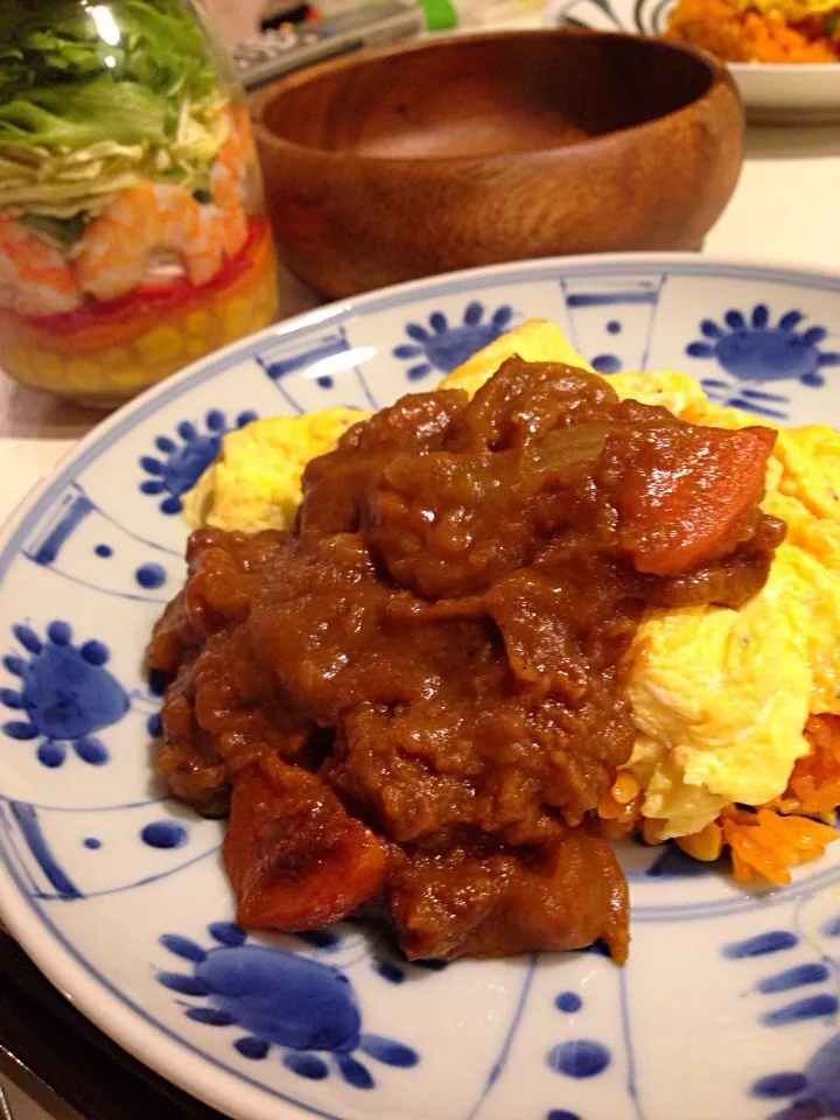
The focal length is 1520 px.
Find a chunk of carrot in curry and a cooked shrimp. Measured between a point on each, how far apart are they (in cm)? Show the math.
Chunk of carrot in curry: at (296, 851), depth ≈ 30.1 cm
Cooked shrimp: at (148, 237), depth ≈ 41.2 cm
Gap across the image ≈ 15.3 cm
Depth gap = 41.2 - 30.1 = 11.1 cm
Straight-line distance = sqrt(gap across the image^2 + depth gap^2) = sqrt(15.3^2 + 11.1^2) = 18.9 cm
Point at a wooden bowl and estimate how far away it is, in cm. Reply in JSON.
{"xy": [496, 153], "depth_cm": 43.6}
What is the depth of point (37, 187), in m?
0.394
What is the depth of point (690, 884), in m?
0.313
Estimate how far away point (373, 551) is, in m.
0.319
